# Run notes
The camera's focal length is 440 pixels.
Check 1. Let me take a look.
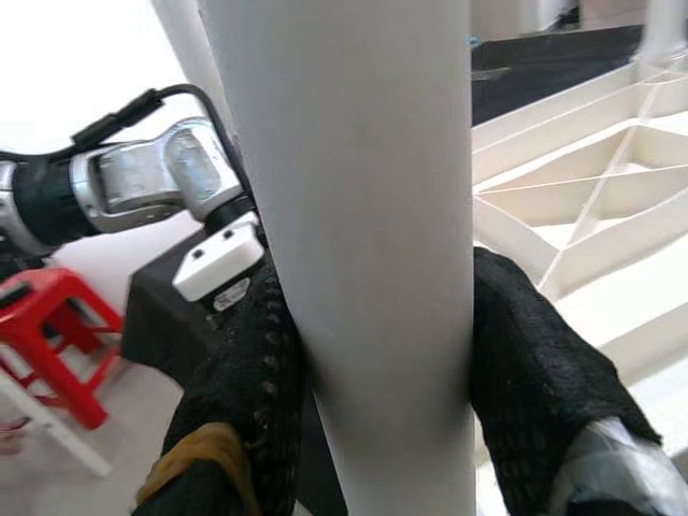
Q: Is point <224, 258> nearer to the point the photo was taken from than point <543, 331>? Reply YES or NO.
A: NO
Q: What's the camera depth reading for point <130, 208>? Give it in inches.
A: 11.0
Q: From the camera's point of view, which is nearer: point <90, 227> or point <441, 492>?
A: point <441, 492>
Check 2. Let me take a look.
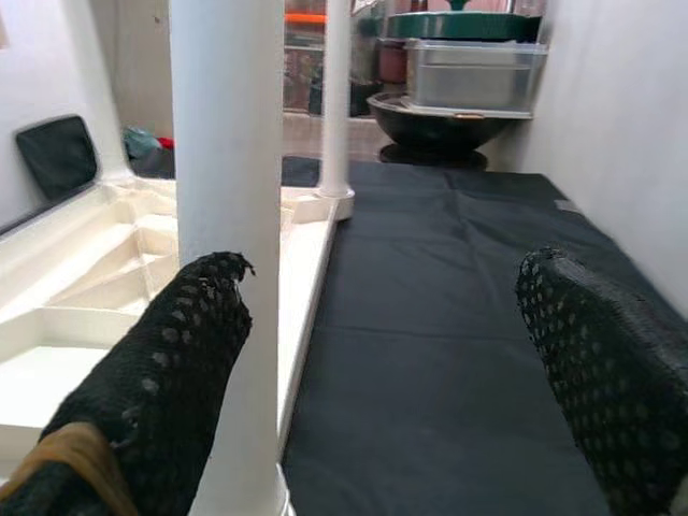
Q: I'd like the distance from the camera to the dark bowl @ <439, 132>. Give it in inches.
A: 39.9
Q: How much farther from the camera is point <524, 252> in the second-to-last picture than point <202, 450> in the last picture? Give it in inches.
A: 9.3
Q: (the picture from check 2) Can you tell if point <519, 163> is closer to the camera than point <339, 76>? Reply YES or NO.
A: NO
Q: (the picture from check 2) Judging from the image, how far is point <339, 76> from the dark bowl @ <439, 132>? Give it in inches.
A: 18.8
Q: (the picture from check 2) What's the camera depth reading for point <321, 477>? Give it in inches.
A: 10.6
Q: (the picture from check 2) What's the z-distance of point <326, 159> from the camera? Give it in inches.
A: 25.6
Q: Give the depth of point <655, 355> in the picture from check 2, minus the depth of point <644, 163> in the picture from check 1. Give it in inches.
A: -12.6
